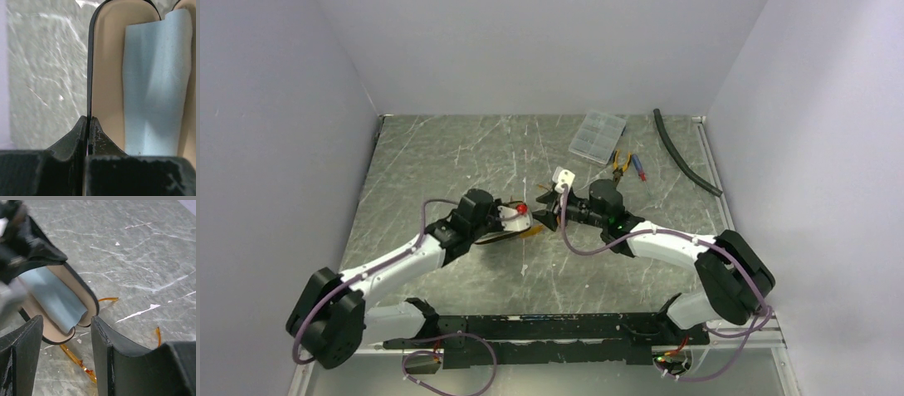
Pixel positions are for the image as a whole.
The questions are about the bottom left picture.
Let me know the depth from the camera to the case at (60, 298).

254 mm

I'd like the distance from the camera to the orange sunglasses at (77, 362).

287 mm

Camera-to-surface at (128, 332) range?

329 mm

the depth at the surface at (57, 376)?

271 mm

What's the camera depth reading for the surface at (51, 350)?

289 mm

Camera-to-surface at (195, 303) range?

384 mm

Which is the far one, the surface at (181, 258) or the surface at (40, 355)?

the surface at (181, 258)

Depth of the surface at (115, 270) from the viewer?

398 mm

